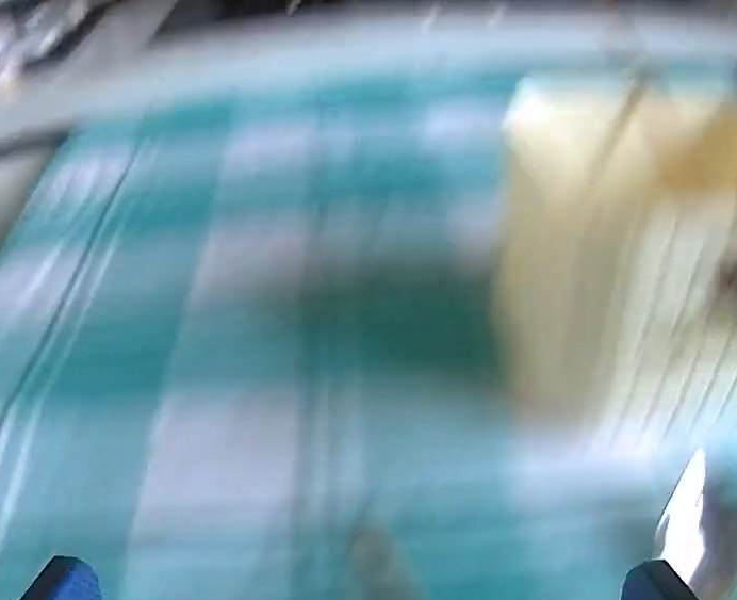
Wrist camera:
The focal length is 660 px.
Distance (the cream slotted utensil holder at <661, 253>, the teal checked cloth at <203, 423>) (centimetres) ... 23.1
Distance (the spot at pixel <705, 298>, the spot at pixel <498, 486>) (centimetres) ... 12.3
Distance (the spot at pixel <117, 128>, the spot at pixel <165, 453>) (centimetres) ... 46.1
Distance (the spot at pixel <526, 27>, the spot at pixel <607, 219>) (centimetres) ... 51.9
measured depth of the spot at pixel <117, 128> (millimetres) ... 653
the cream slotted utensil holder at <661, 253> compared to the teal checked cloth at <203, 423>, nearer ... cream slotted utensil holder
